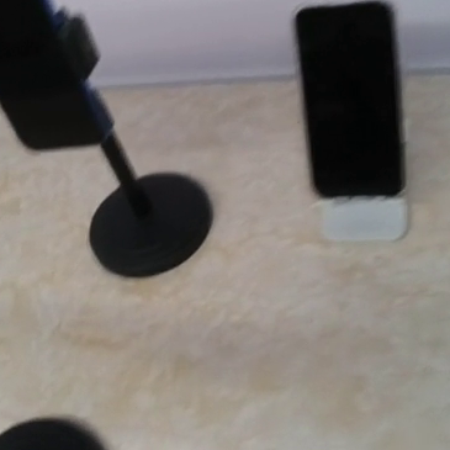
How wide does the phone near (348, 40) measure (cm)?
6.9 cm
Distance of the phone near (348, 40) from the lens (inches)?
16.6 in
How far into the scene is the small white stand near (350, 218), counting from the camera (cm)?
49.1 cm
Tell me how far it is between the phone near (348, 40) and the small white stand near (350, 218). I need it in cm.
14.8 cm
